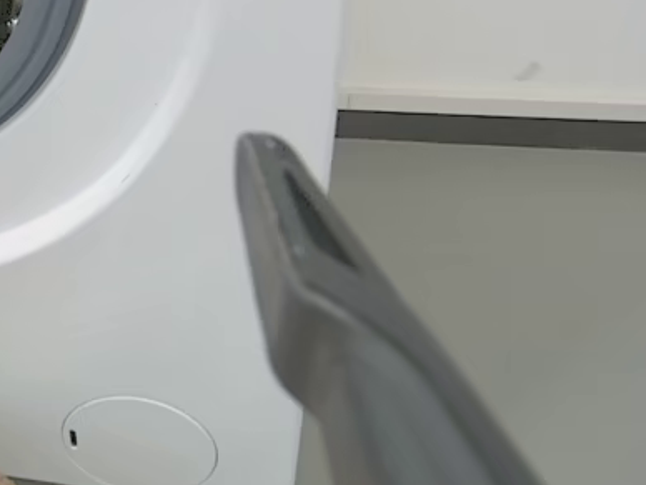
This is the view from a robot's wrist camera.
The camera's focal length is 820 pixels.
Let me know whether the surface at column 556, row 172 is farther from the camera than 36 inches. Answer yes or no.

yes

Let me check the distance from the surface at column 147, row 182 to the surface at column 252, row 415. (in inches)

7.9 inches

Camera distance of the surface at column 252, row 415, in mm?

604 millimeters

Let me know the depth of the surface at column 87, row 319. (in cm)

54.8 centimeters

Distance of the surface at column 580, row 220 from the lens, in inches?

42.0 inches

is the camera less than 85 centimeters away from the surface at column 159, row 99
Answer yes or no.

yes

